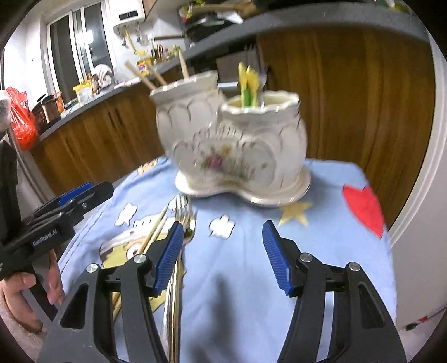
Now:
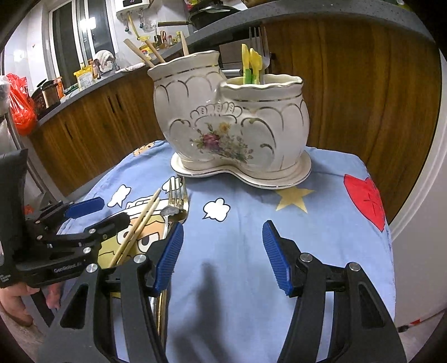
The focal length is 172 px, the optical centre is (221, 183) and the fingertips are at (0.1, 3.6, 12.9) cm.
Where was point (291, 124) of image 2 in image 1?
[290, 144]
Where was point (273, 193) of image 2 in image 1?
[275, 208]
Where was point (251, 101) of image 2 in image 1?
[251, 123]
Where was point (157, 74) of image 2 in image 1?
[160, 99]
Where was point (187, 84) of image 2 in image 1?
[189, 108]
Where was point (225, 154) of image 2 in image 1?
[228, 174]
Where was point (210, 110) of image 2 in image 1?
[212, 133]
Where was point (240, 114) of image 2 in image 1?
[241, 137]
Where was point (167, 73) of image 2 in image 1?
[168, 97]
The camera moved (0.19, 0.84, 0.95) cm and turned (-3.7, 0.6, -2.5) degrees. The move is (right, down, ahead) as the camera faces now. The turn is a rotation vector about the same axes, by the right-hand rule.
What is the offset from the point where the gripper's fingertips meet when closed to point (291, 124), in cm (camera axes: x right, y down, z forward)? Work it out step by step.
Same point in image 1: (290, 144)
Lens distortion: too large to triangulate
Depth ≈ 12.9 cm
Right of the camera ≈ 5.8 cm
Down from the camera ≈ -4.9 cm
From the fingertips = (right, down, depth) − fingertips = (5.8, -4.9, 12.9) − (0.1, 3.6, 12.9) = (5.7, -8.5, 0.0) cm
Between the fingers? no
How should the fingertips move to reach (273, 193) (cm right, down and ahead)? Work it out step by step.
Same point in image 1: (275, 208)
Lens distortion: small
With the camera's turn undone = (275, 208) rotated by (3.7, -0.6, 2.5) degrees = (272, 199)
Shift in y = 199 − 193 = 6 px, too small to triangulate
Depth ≈ 18.8 cm
Right of the camera = (x − centre x) × depth / focal length = (273 − 221) × 18.8 / 172 = 5.7 cm
Down from the camera = (y − centre y) × depth / focal length = (193 − 183) × 18.8 / 172 = 1.1 cm
From the fingertips = (right, down, depth) − fingertips = (5.7, 1.1, 18.8) − (0.1, 3.6, 12.9) = (5.6, -2.5, 5.9) cm
Between the fingers? no
